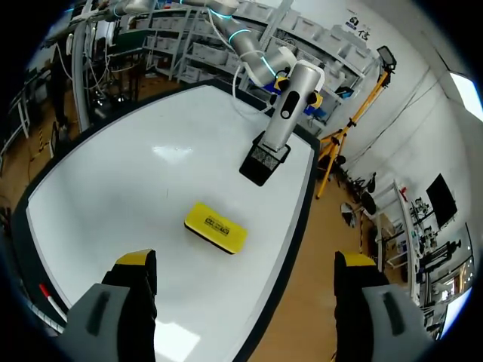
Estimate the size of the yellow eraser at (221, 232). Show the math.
Actual size ≈ 10.9 cm
Opposite edges: (189, 213), (243, 245)
Size in pixels = √((243 − 189)² + (245 − 213)²) = 63 px
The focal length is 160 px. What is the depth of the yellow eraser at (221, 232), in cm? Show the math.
Depth = focal length × actual size / size in pixels = 160 × 10.9 / 63 = 27.7 cm
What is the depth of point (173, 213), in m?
0.276
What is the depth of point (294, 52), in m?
1.251
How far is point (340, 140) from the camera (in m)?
1.880
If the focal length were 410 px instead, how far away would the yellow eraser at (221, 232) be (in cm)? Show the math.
Depth = focal length × actual size / size in pixels = 410 × 10.9 / 63 = 70.9 cm
